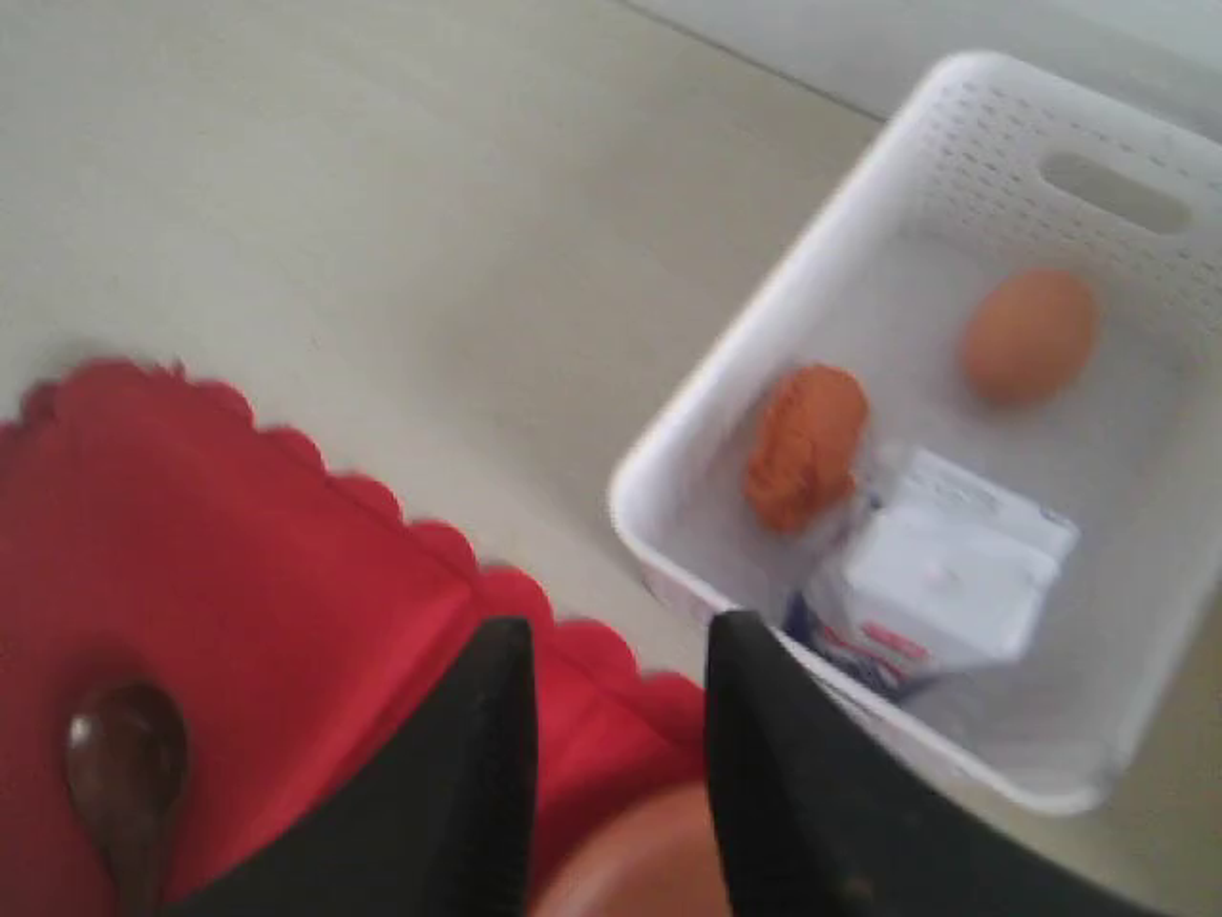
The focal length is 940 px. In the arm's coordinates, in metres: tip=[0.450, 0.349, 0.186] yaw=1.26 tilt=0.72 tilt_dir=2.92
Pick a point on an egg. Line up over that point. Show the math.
Egg: at (1032, 335)
Going straight down, the gripper lands at: (645, 744)
Gap right in the image ~ 0.139 m
Gap up in the image ~ 0.141 m
Image right, in the arm's axes = (cos(yaw), sin(yaw)) = (cos(1.26), sin(1.26)) = (0.306, 0.952)
Image up, in the arm's axes = (-sin(yaw), cos(yaw)) = (-0.952, 0.306)
Move = gap right * image right + gap up * image up = 0.139 * (0.306, 0.952) + 0.141 * (-0.952, 0.306) = (-0.092, 0.175) m
Target = tip + move = (0.450, 0.349) + (-0.092, 0.175) = (0.358, 0.524) m
Length of the move = sqrt((-0.092)**2 + 0.175**2) = 0.198 m
Already lined up (within 0.02 m)? 0.198 >= 0.02, so no
